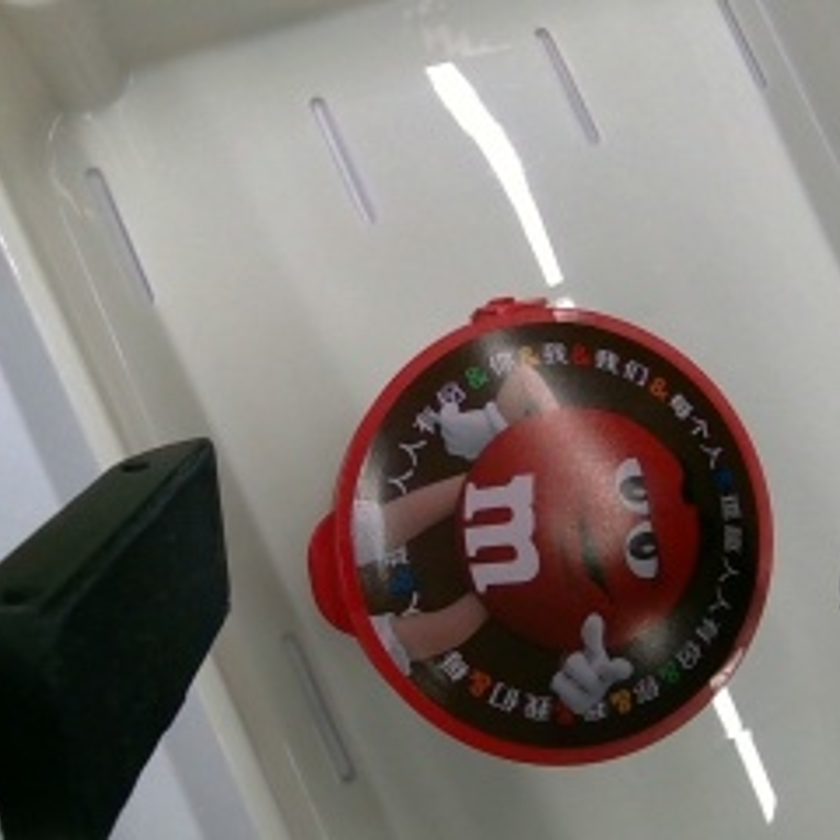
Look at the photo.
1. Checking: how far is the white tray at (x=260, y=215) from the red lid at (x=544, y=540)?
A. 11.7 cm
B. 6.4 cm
A
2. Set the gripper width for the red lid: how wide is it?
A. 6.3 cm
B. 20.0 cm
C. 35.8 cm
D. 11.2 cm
A
